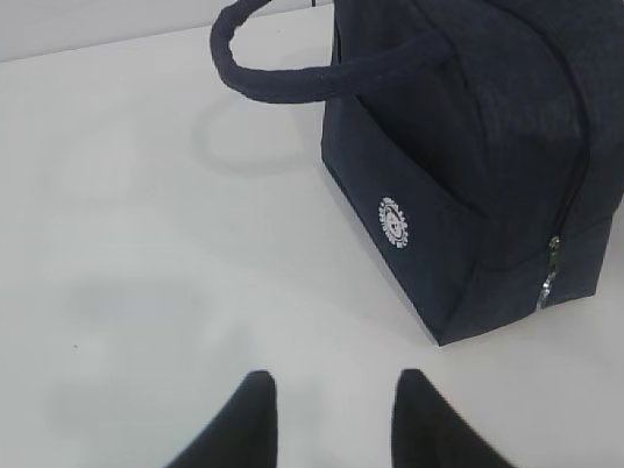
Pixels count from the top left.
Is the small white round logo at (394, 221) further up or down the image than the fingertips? Up
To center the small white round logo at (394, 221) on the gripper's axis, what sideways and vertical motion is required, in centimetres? Right by 4.3 cm; down by 3.7 cm
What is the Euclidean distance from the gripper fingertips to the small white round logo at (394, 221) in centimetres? 27.2 cm
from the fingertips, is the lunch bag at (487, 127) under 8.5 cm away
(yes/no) No
